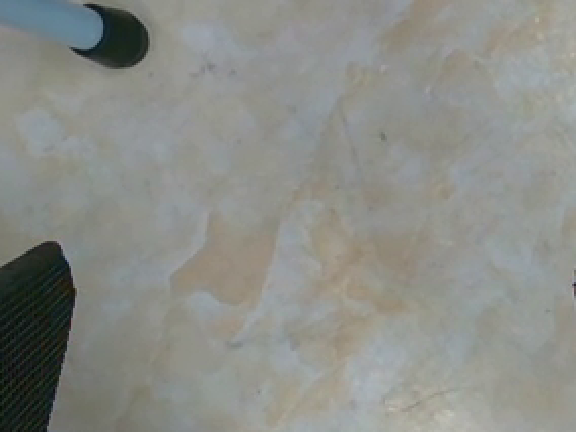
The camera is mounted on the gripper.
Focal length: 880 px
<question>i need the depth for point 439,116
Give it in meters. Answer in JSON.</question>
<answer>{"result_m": 0.308}</answer>
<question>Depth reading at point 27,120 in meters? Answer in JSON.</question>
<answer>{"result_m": 0.305}</answer>
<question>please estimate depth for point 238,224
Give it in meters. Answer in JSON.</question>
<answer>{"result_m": 0.306}</answer>
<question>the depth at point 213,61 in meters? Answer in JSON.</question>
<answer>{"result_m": 0.307}</answer>
